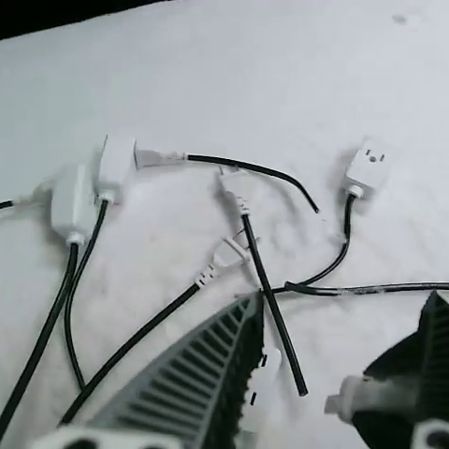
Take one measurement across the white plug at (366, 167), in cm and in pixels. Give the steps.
Real size ≈ 2.9 cm
Opposite edges: (353, 160), (387, 178)
Size in the image = √((387 − 353)² + (178 − 160)²) = 38 px
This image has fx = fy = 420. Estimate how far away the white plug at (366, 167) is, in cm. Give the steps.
Distance = focal length × real size ÷ size in the image = 420 × 2.9 ÷ 38 = 32.1 cm
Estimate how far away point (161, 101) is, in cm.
37.2
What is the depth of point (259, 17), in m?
0.435
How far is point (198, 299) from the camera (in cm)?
28.4
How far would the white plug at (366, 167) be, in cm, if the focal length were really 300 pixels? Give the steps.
Distance = focal length × real size ÷ size in the image = 300 × 2.9 ÷ 38 = 22.9 cm
